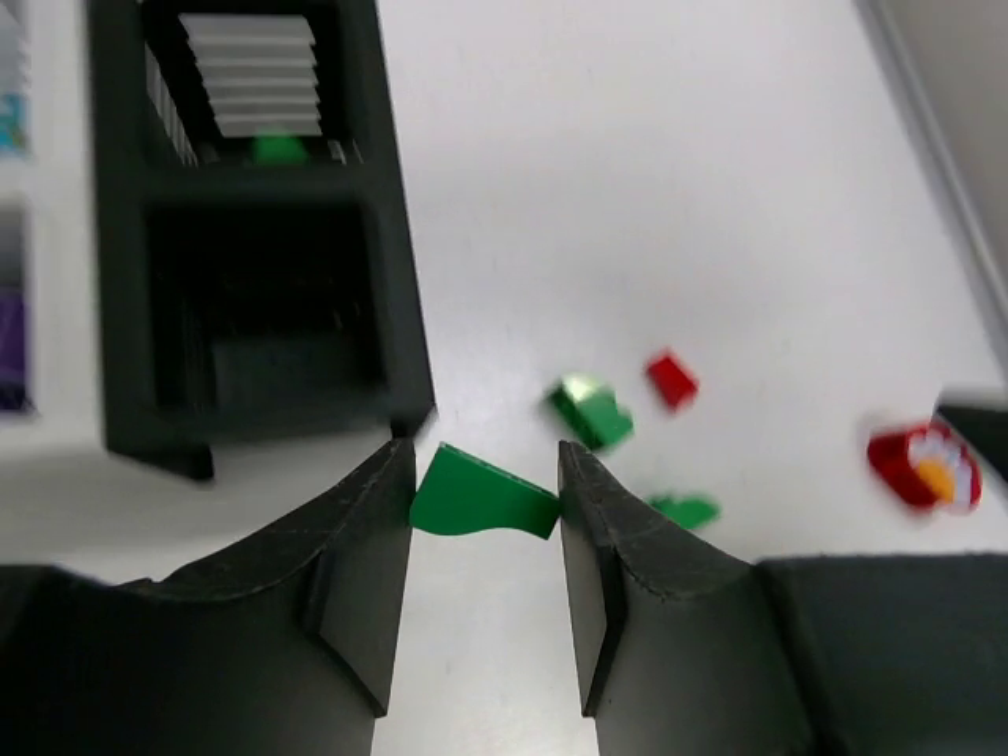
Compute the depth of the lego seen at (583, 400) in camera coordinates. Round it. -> Around 34 cm
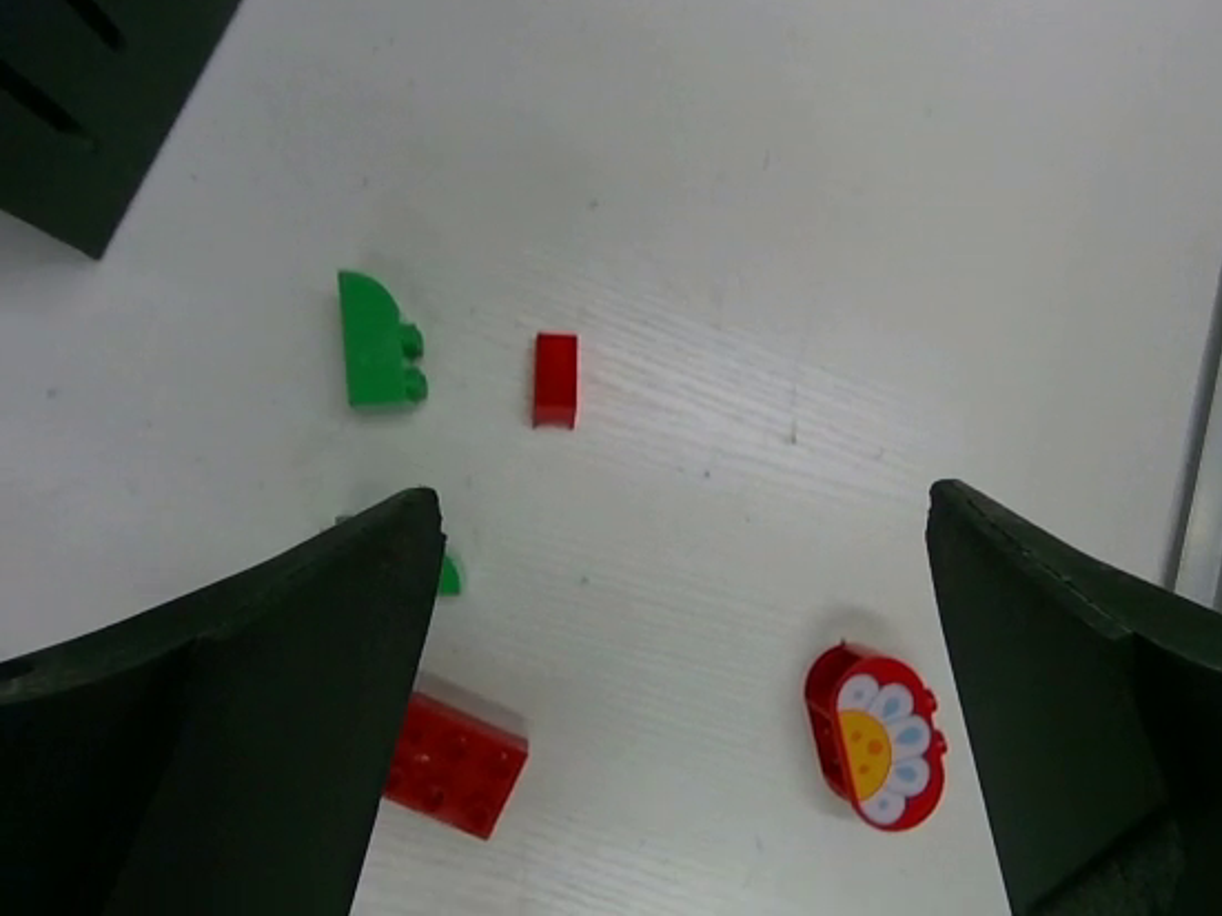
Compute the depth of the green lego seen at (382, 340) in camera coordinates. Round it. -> Around 30 cm
